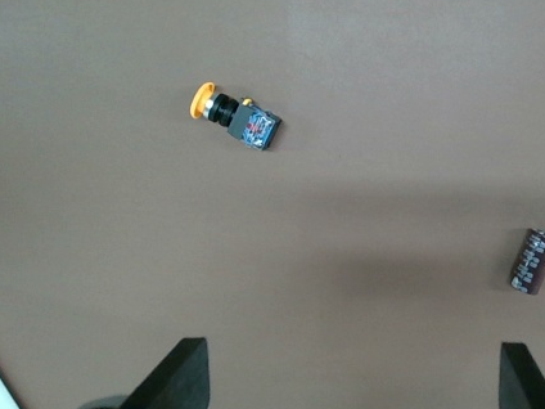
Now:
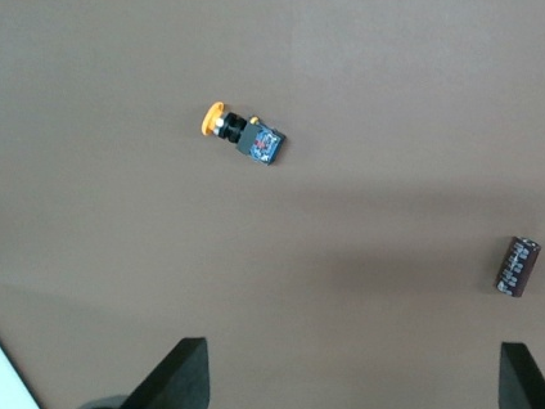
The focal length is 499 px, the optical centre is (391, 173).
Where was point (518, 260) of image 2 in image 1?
[534, 254]
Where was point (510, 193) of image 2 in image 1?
[526, 181]
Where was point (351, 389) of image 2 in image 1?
[353, 393]
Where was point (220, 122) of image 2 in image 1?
[210, 104]
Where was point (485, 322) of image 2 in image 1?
[497, 321]
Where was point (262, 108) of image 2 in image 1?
[256, 89]
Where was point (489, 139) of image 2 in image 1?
[502, 122]
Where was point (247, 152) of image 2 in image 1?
[239, 136]
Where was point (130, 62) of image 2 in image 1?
[114, 40]
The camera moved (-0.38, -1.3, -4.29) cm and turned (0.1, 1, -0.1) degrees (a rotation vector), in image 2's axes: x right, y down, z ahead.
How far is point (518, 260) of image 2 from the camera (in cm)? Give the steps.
Match in image 1: (534, 254)
Lens distortion: small
With the camera's turn undone = (534, 254) rotated by (-0.1, -1, 0.1) degrees = (525, 255)
Parallax in x = 525 - 518 = 7 px, too small to triangulate
Depth ≈ 53.6 cm
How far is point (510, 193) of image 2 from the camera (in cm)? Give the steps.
Match in image 1: (526, 181)
Lens distortion: small
With the camera's turn undone = (526, 181) rotated by (-0.1, -1, 0.1) degrees = (517, 182)
Parallax in y = 182 - 193 = -11 px
Pixels from centre = 182 - 173 = 9 px
Depth = (focal length × move down - pixels from centre × move ahead) / parallax = (499 × (-1.3) - 9 × (-4.29)) / (-11) = (-648.7 - (-38.61)) / (-11) = -610.09 / (-11) = 55.5 cm
